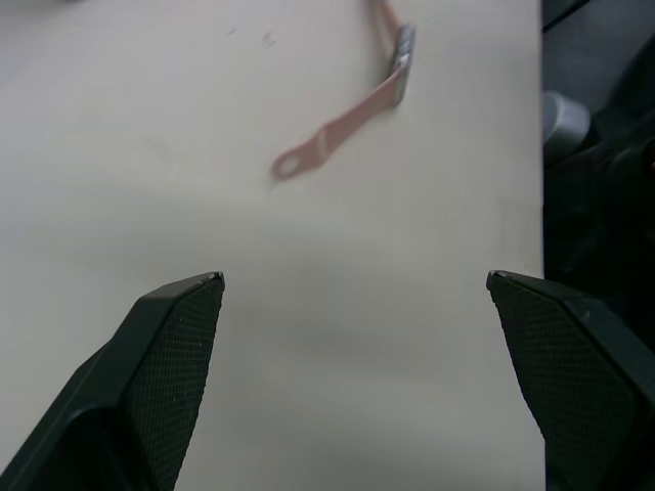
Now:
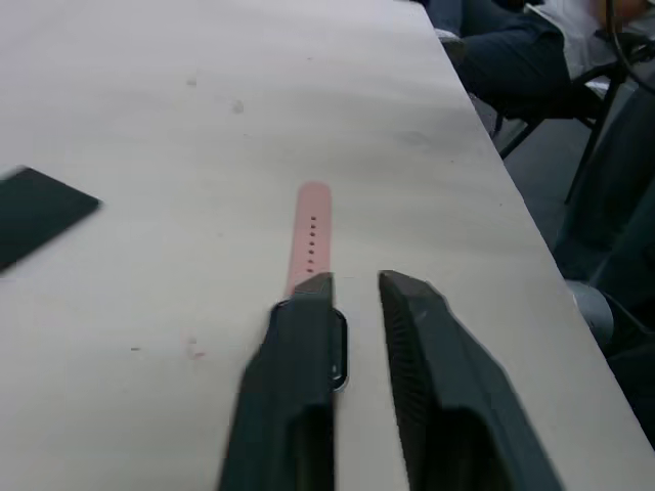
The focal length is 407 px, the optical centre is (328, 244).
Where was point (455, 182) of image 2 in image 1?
out of view
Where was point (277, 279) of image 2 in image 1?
[336, 25]
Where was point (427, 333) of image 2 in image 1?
on the gripper
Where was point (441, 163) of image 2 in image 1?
out of view
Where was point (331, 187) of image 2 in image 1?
out of view
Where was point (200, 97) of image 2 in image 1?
out of view
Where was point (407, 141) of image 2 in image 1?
out of view
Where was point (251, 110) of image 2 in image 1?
out of view
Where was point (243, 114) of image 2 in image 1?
out of view
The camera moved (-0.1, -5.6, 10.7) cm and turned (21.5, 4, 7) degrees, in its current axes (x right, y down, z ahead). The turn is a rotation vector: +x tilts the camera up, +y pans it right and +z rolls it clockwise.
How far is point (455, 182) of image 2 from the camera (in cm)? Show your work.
Match in image 1: out of view, so can't triangulate
Depth: about 28.1 cm
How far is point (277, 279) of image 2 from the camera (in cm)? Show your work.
Match in image 1: (336, 25)
Lens distortion: small
Corrected for the turn = (336, 25) rotated by (-21.5, -4, -7) degrees = (293, 197)
Shift in y = 197 - 279 = -82 px
Pixels from centre = 197 - 244 = -47 px
Depth = (focal length * move down - pixels from centre * move ahead) / shift = (407 * (-5.6) - (-47) * 10.7) / (-82) = (-2279.2 - (-502.9)) / (-82) = -1776.3 / (-82) = 21.7 cm
